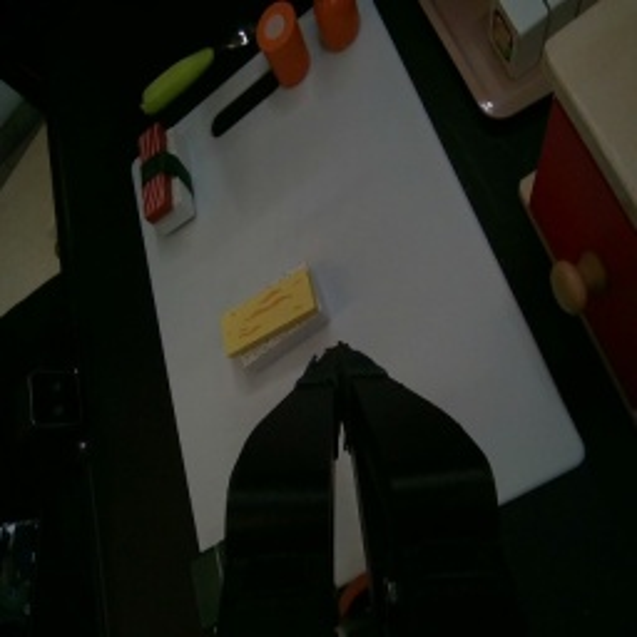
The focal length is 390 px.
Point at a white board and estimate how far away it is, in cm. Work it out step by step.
Location: (347, 172)
Edges: (167, 369), (476, 225)
Size in the image = √((476 − 167)² + (369 − 225)²) = 341 px
Physical size ≈ 26.5 cm
Depth = focal length × physical size ÷ size in the image = 390 × 26.5 ÷ 341 = 30.3 cm
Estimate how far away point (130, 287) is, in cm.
38.0
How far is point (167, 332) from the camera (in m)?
0.349
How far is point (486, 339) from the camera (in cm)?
25.6
